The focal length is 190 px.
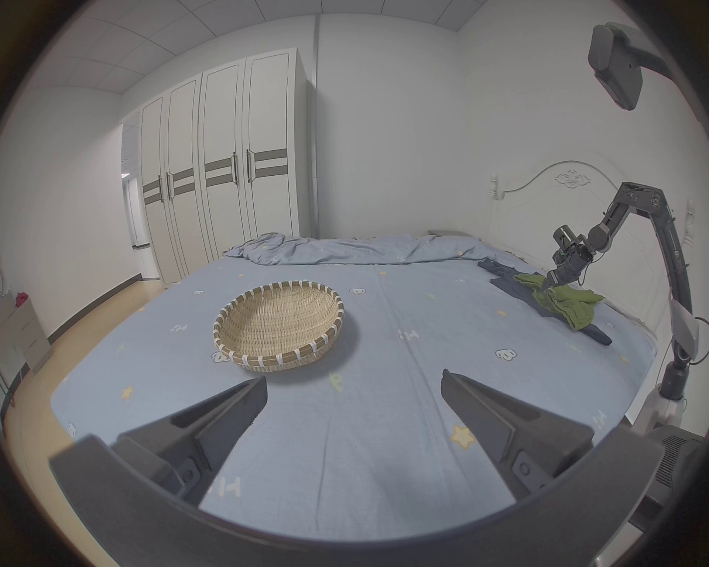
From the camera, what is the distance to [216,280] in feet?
2.336

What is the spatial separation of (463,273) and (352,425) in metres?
0.766

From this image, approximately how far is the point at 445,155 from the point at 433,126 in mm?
315

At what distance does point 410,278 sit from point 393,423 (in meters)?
0.559

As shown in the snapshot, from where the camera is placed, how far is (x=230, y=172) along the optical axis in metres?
1.124

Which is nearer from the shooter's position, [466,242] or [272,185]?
[466,242]

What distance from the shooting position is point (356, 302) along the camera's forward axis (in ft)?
1.821

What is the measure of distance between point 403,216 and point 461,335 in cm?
166.9

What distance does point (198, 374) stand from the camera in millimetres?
291

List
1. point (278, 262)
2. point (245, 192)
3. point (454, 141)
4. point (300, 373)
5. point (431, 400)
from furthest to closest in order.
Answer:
point (454, 141)
point (245, 192)
point (278, 262)
point (300, 373)
point (431, 400)

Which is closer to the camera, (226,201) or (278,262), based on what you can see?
(278,262)

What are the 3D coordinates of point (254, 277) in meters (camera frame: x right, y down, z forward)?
(-0.414, -0.029, 0.747)

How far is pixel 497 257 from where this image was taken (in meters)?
1.037

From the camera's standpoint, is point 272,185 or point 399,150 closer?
point 272,185

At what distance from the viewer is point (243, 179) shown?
1162 mm

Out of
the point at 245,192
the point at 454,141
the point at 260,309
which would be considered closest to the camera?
the point at 260,309

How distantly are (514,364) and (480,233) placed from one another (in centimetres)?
155.3

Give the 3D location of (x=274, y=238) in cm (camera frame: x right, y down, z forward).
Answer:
(-47.9, -27.2, 108.4)

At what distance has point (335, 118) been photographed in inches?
55.80

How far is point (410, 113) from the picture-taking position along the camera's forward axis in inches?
55.50

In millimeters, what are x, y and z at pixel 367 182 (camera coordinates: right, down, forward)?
(132, -966, 1690)

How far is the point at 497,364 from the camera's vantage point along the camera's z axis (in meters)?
0.316

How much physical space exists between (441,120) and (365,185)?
1.051 meters
